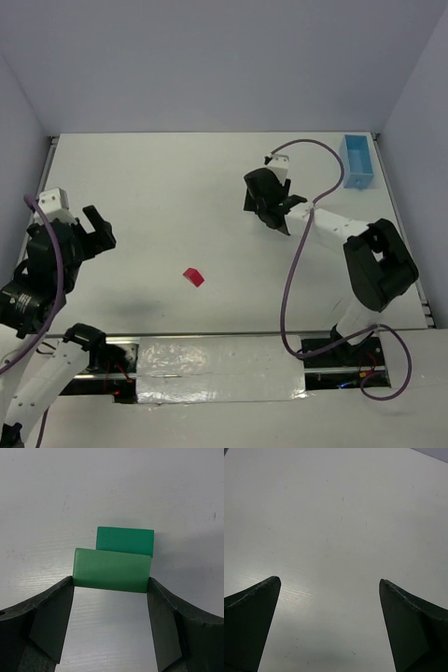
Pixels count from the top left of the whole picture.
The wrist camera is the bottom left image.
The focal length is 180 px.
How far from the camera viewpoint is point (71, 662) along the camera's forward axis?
9.24 inches

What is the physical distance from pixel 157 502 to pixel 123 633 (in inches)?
6.74

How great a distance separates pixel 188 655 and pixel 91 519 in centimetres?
20.2

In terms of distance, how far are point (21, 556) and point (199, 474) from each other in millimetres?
255

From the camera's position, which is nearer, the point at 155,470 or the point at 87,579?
the point at 87,579

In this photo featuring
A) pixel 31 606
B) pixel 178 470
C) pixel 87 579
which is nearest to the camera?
pixel 31 606

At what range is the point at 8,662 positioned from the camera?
0.066 metres

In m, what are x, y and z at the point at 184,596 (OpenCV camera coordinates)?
(0.090, 0.045, 0.223)

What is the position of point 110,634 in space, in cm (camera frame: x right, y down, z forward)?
(-0.2, 9.4, 23.1)

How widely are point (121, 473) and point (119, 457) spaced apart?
2.2 cm

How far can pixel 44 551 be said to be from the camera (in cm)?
24.3

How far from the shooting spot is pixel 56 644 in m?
0.109

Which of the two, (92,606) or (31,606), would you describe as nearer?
(31,606)

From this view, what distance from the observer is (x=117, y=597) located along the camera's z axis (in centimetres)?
23.2

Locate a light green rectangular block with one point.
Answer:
(111, 571)

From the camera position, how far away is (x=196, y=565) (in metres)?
0.223

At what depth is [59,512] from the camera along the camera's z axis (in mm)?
243

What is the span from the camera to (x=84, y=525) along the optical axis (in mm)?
239
